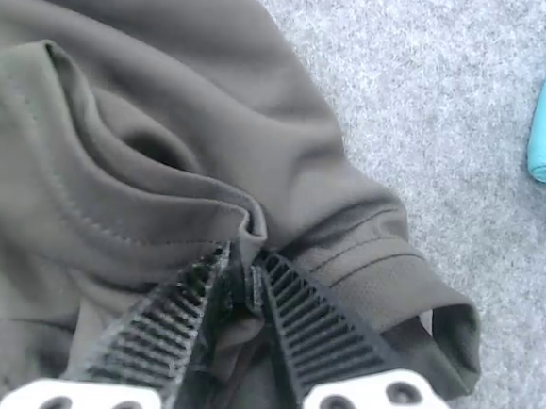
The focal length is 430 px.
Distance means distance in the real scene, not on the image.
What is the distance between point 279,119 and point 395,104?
0.054 m

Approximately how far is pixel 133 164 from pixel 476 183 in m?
0.130

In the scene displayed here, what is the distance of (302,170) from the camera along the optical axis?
5.48 inches

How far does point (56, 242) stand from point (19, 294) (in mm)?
20

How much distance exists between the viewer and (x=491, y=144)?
0.576 feet

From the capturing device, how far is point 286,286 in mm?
115

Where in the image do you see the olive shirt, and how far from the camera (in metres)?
(139, 128), 0.132 metres

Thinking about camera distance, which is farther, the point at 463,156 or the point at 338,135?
the point at 463,156

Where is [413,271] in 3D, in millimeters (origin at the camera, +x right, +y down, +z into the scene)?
(42, 20, 130)

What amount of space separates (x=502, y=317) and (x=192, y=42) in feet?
0.493

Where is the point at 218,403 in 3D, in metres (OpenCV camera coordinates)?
(-0.017, 0.062, 0.135)

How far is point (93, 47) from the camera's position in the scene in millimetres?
135

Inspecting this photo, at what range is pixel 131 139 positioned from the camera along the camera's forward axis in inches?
5.20

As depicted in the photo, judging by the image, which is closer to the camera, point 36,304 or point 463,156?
point 36,304

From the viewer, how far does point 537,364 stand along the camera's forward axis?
0.162 m

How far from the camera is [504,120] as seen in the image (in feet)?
0.587

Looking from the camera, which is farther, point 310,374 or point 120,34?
point 120,34

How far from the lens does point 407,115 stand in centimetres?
17.1
